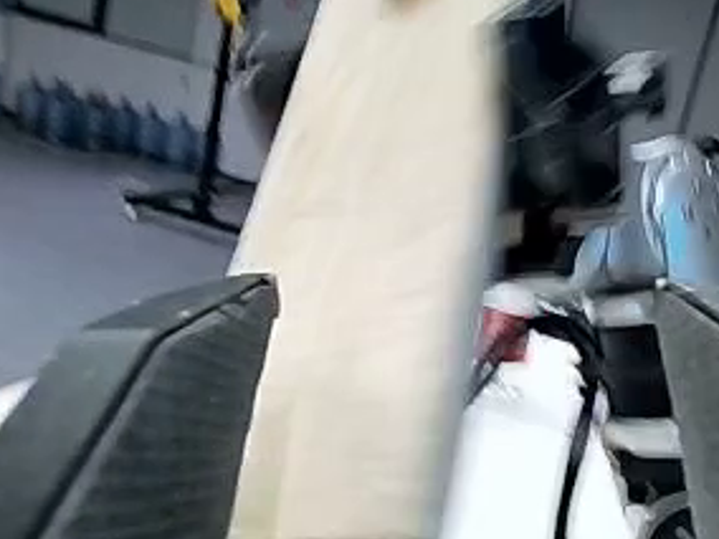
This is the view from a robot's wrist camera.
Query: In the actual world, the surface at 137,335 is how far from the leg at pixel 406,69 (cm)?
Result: 13.3 centimetres
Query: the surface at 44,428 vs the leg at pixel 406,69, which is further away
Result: The leg at pixel 406,69
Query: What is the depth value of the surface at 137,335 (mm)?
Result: 75 millimetres
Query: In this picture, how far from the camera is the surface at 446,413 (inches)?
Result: 5.8 inches
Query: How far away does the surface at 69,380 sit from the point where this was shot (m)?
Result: 0.071 metres
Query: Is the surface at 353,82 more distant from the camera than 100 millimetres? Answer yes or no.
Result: Yes
